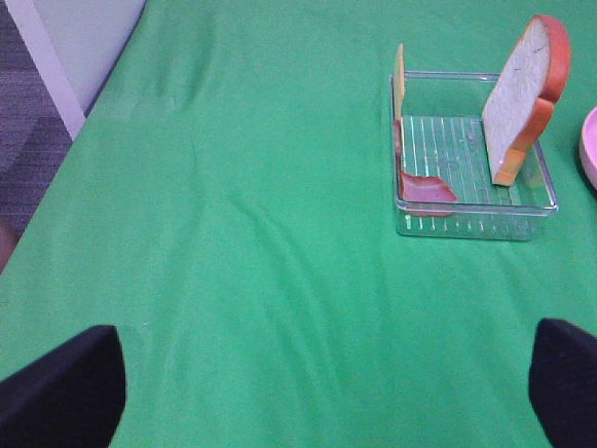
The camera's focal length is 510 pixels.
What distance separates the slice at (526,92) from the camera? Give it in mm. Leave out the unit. 448
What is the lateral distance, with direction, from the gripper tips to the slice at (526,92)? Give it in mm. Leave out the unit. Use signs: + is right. 180
